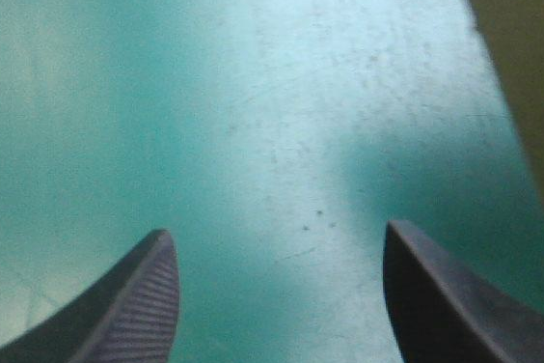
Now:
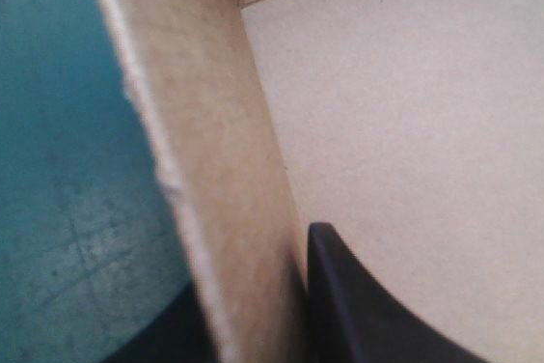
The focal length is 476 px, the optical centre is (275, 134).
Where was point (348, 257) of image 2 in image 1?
on the gripper
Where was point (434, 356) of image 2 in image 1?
on the gripper
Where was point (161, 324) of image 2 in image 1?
on the gripper
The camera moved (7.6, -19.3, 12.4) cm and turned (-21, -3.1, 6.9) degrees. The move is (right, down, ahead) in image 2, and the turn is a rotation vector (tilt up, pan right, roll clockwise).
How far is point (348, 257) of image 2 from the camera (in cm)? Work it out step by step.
Match in image 1: it moves with the camera, so can't triangulate
Depth ≈ 9.7 cm
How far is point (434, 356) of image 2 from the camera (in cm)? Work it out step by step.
Match in image 1: it moves with the camera, so can't triangulate
Depth ≈ 6.4 cm
